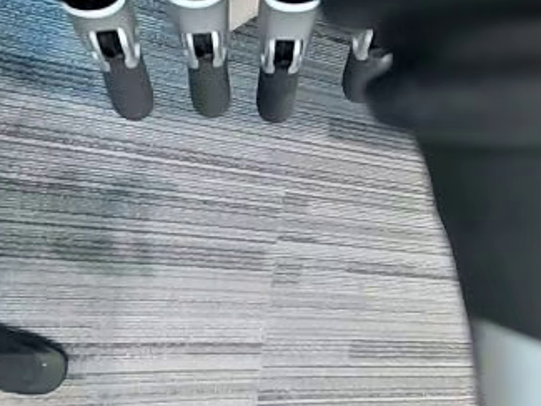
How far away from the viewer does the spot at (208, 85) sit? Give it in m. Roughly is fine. 0.18 m
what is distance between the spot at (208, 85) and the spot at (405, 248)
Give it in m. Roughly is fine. 0.63 m
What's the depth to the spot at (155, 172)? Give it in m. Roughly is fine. 0.59 m
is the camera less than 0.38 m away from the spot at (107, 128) No
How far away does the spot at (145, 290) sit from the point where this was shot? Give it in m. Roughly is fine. 0.60 m
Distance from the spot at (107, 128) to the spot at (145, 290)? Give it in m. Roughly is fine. 0.20 m
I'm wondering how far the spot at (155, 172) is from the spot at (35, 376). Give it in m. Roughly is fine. 0.27 m
